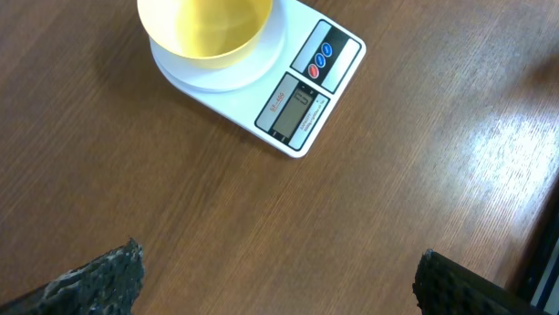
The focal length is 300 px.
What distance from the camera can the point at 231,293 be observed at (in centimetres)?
29.8

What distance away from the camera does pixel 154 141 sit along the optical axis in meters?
0.33

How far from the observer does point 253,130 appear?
305mm

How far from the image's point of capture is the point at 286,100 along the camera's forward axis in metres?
0.31

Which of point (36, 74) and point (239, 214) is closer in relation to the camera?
point (239, 214)

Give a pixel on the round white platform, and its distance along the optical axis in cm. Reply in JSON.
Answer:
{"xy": [264, 58], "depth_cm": 30.4}

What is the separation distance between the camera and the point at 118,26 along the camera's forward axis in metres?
0.35

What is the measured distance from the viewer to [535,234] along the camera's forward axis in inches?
12.05

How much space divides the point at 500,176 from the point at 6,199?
53.3cm

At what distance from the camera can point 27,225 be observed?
312 mm

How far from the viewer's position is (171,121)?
330 mm

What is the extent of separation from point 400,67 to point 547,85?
17.0 centimetres

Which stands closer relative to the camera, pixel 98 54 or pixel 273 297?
pixel 273 297

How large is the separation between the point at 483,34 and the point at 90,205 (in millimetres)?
486

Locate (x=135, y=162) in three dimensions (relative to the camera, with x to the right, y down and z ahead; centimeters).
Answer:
(-15.6, 0.6, 32.2)

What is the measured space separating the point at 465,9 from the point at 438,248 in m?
0.28

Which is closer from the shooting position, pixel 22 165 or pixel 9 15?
pixel 22 165

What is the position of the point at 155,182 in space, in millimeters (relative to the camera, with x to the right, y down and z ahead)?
(-133, 27, 318)
